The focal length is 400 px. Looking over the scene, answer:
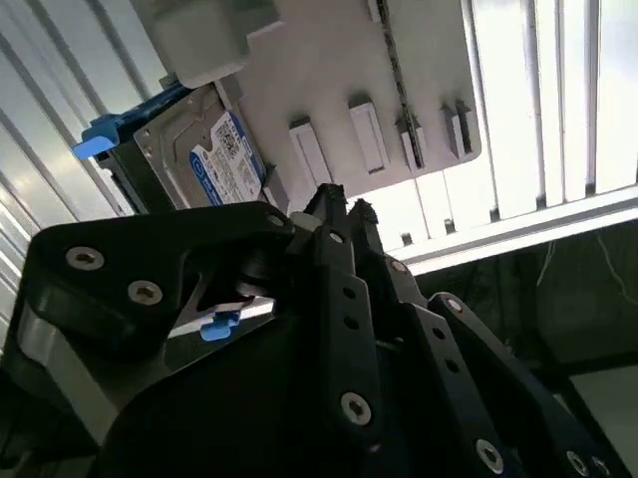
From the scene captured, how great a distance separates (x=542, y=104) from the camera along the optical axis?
0.298 metres

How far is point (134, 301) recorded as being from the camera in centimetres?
6.8

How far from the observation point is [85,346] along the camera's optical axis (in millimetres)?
67

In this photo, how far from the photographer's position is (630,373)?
150.6cm

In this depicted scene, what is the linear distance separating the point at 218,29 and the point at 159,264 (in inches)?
4.30

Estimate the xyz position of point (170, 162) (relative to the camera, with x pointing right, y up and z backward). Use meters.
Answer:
(-0.067, 0.034, -0.181)

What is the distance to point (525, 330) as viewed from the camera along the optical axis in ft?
4.966

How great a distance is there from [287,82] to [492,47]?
148 mm

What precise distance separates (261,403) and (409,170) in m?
0.280

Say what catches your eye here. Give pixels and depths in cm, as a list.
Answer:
- disk [204, 160]: 21.6 cm

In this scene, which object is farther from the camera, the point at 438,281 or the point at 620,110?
the point at 438,281

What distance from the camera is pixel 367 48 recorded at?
0.274 meters

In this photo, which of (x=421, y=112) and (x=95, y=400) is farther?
(x=421, y=112)

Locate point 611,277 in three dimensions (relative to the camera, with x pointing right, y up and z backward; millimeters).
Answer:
(1044, -143, -1387)

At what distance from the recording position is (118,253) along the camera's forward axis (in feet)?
0.245

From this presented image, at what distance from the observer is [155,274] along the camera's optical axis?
75mm

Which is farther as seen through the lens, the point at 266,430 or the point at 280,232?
the point at 280,232

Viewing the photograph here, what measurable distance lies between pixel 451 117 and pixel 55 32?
0.950 ft
